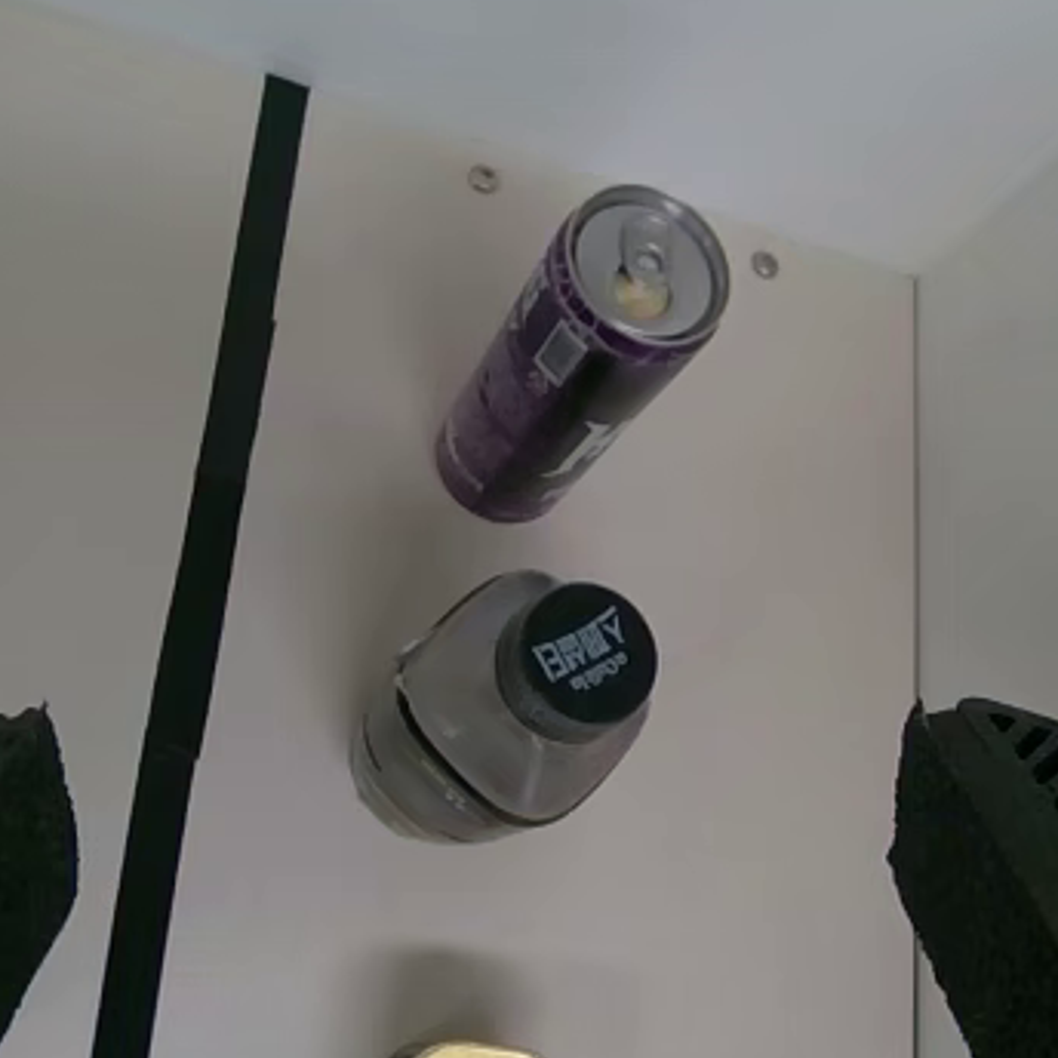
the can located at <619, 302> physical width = 52 millimetres
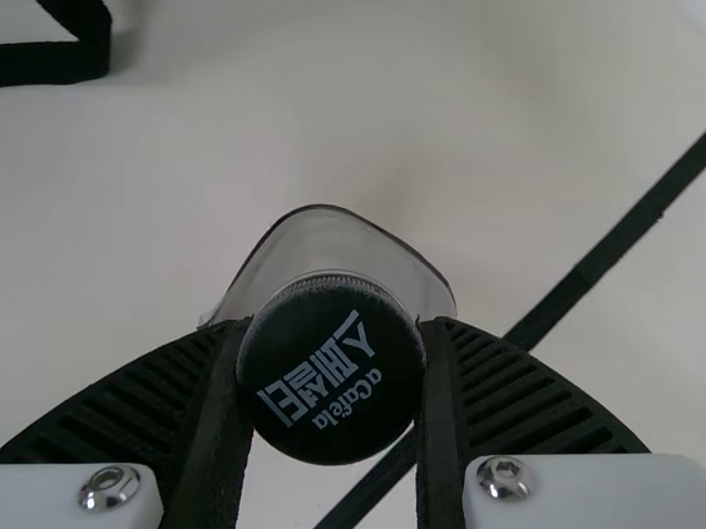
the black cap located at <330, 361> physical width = 37 millimetres
